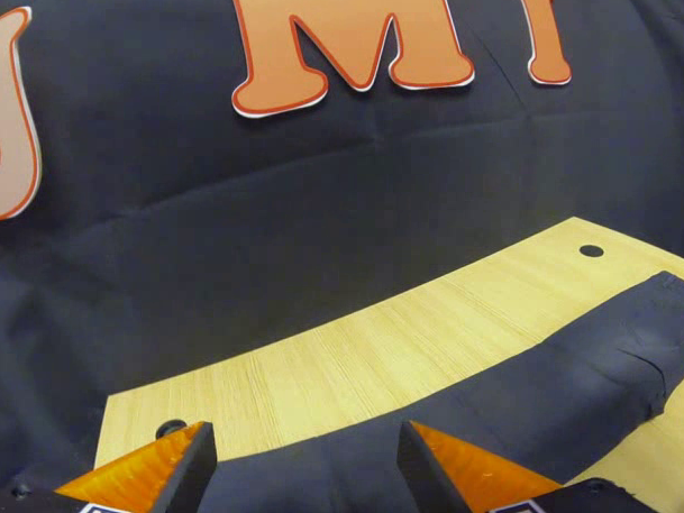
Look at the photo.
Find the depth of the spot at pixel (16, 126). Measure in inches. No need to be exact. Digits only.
9
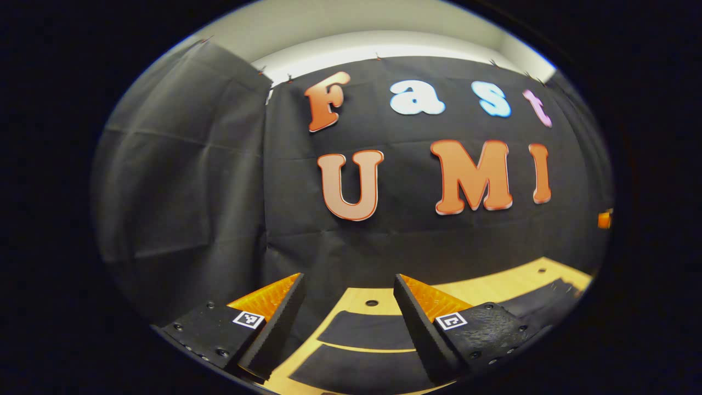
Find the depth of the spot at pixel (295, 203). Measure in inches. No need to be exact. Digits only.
26
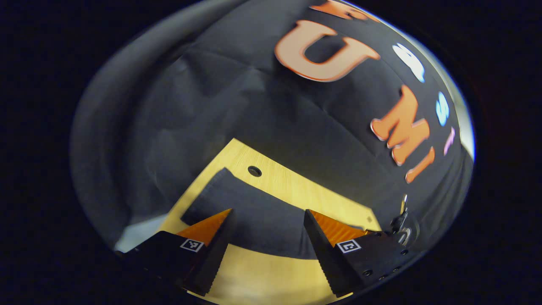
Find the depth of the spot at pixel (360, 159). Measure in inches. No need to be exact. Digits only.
19
